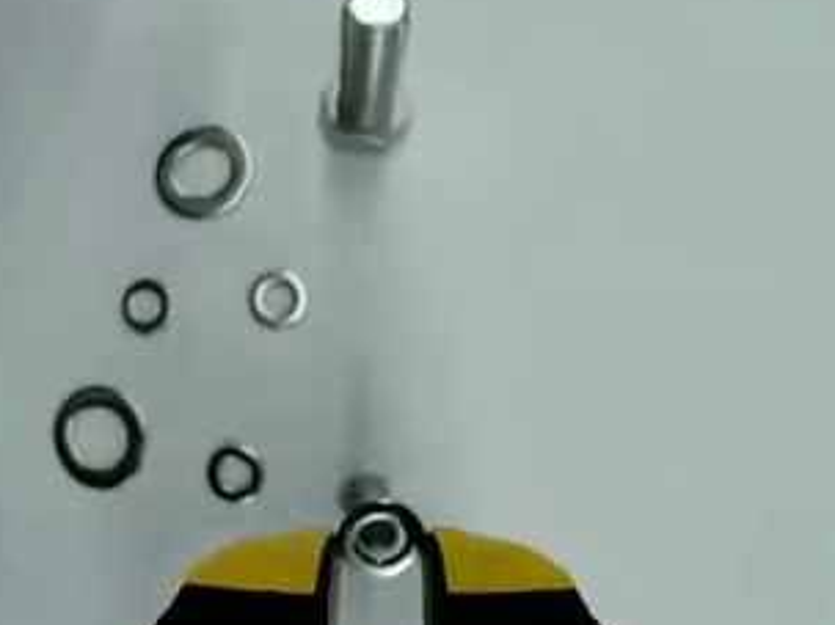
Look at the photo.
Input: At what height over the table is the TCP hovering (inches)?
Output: I'd estimate 2 in.
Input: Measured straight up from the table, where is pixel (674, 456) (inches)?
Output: It's 0 in up.
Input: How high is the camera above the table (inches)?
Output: It's 7 in up.
